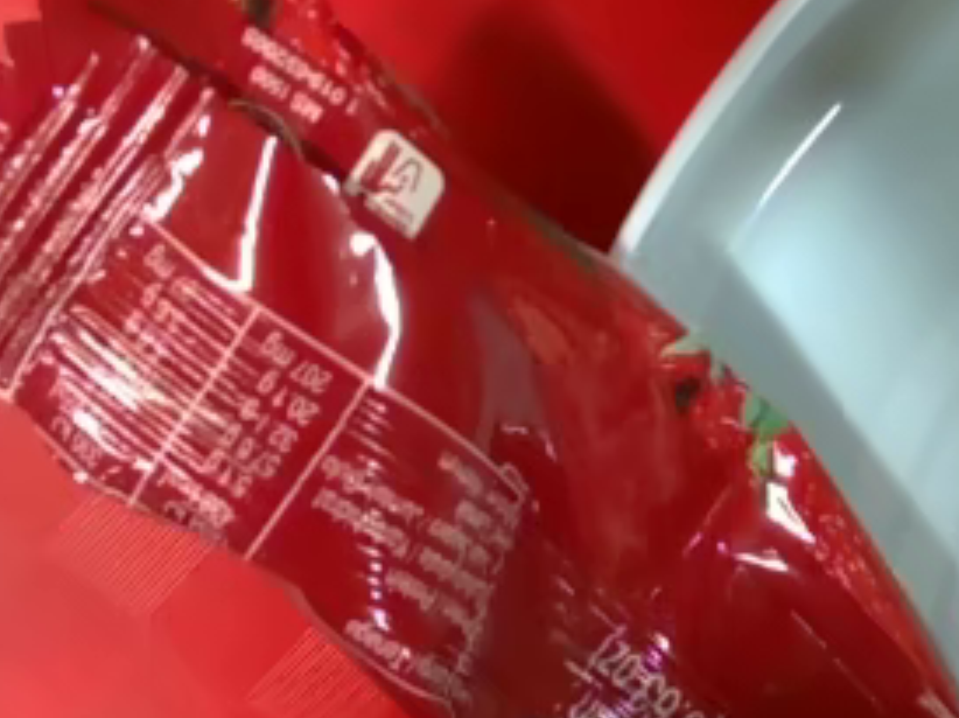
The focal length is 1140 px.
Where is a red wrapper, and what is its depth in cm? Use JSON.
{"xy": [309, 344], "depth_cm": 8.2}
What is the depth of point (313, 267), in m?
0.082
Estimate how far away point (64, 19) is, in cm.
7.9
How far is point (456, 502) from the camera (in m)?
0.086
